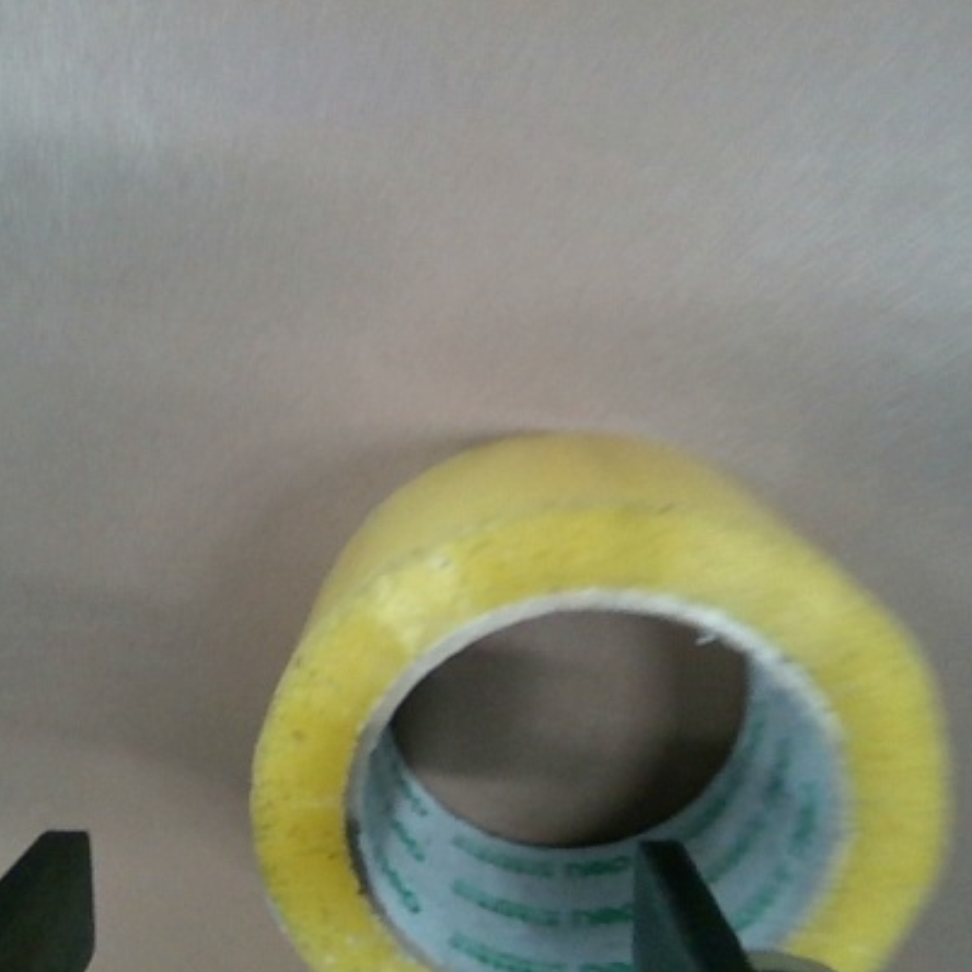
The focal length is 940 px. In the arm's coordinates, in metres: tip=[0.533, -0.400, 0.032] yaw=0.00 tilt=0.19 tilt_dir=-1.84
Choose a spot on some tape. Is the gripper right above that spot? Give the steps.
Tape: at (472, 944)
Where the gripper would land: (364, 891)
Error right in the picture ≈ 0.019 m
Error up in the picture ≈ -0.012 m
Picture right, in the arm's axes = (cos(yaw), sin(yaw)) = (cos(0.00), sin(0.00)) = (1.000, 0.000)
Picture up, in the arm's axes = (-sin(yaw), cos(yaw)) = (0.000, 1.000)
Move = error right * picture right + error up * picture up = 0.019 * (1.000, 0.000) + (-0.012) * (0.000, 1.000) = (0.019, -0.012) m
Goal = tip + move = (0.533, -0.400) + (0.019, -0.012) = (0.552, -0.412) m
Length of the move = sqrt(0.019^2 + (-0.012)^2) = 0.022 m
Lined up (within 0.02 m)? 0.022 >= 0.02, so no
